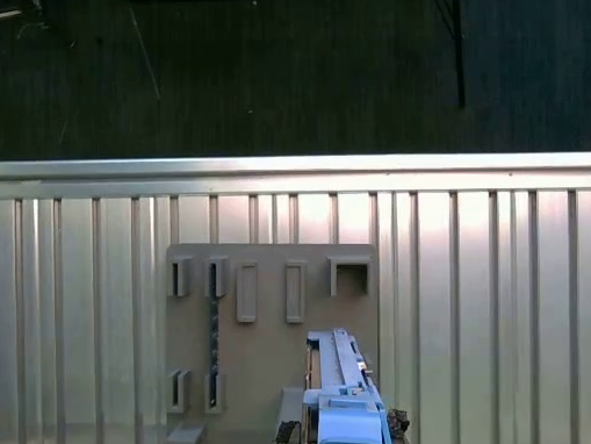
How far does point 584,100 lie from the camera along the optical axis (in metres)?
1.248

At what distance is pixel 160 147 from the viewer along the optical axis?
1301 millimetres

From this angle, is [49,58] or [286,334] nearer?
[286,334]

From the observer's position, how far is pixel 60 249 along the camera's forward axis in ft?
1.528

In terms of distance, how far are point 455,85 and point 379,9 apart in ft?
0.973

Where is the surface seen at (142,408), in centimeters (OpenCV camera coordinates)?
(-15.3, 18.6, 45.3)

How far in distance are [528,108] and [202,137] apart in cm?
90.3

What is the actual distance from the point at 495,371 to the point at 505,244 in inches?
4.97

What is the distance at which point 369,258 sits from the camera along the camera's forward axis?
0.415m

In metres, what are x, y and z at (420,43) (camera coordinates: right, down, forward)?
(0.346, -0.489, 1.275)

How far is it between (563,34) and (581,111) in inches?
8.58

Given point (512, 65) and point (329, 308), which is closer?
point (329, 308)

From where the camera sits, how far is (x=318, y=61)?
1288mm

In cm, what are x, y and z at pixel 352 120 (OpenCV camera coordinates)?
(15.7, -27.8, 127.4)

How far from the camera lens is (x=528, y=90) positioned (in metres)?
1.255

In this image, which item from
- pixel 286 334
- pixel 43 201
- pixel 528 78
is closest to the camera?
pixel 286 334

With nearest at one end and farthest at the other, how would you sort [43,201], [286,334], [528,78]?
[286,334], [43,201], [528,78]

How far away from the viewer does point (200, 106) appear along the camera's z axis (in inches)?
51.25

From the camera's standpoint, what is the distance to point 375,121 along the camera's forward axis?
1.270 meters

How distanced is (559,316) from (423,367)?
14.5 centimetres

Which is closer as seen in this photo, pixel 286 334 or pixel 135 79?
pixel 286 334

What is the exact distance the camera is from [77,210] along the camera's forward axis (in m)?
0.466

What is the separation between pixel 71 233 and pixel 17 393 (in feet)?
0.560
